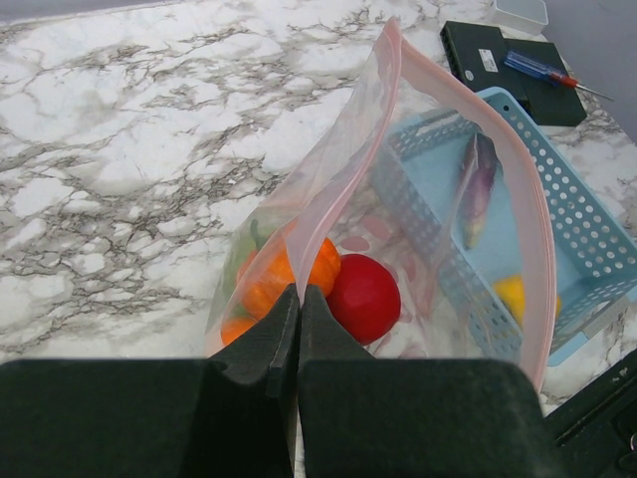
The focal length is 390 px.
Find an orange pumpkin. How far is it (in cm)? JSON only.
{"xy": [262, 294], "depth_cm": 18.8}
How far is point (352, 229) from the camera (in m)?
0.47
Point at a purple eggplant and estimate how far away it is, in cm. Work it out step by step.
Position in the image: (481, 161)
Endpoints: (459, 187), (491, 194)
Span in the image = sqrt((491 - 459)**2 + (194 - 187)**2) = 33 px
Real span ~ 4.6 cm
Distance = focal length * real span / span in the image = 390 * 4.6 / 33 = 54.4 cm
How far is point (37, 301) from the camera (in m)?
0.37
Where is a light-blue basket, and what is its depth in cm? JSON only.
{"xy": [595, 253], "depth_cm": 48.4}
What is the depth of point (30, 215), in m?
0.40
